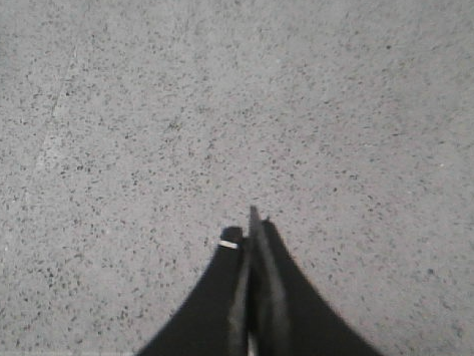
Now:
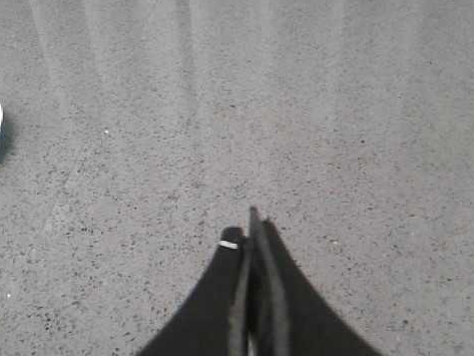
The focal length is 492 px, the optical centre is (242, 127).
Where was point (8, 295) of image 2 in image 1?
[6, 248]
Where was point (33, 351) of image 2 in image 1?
[39, 311]
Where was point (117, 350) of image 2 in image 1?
[126, 308]
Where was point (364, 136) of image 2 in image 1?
[390, 40]
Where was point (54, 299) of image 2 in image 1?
[55, 251]
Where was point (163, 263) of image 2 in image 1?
[169, 207]
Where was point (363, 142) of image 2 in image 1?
[389, 48]
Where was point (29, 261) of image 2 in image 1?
[24, 207]
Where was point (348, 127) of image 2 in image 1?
[371, 28]
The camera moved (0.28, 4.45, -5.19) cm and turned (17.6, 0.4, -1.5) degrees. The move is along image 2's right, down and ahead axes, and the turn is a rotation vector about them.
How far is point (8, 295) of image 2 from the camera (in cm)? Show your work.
Same point in image 1: (6, 248)
Lens distortion: small
Corrected for the turn = (6, 248) rotated by (-17.6, -0.4, 1.5) degrees = (-36, 421)
Shift in y = 421 - 295 = 126 px
Pixels from centre = 421 - 127 = 294 px
Depth = (focal length * move down - pixels from centre * move ahead) / shift = (492 * 4.45 - 294 * (-5.19)) / 126 = (2189.4 - (-1525.86)) / 126 = 3715.26 / 126 = 29.5 cm
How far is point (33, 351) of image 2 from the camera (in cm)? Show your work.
Same point in image 1: (39, 311)
Lens distortion: small
Corrected for the turn = (39, 311) rotated by (-17.6, -0.4, 1.5) degrees = (-12, 507)
Shift in y = 507 - 351 = 156 px
Pixels from centre = 507 - 127 = 380 px
Depth = (focal length * move down - pixels from centre * move ahead) / shift = (492 * 4.45 - 380 * (-5.19)) / 156 = (2189.4 - (-1972.2)) / 156 = 4161.6 / 156 = 26.7 cm
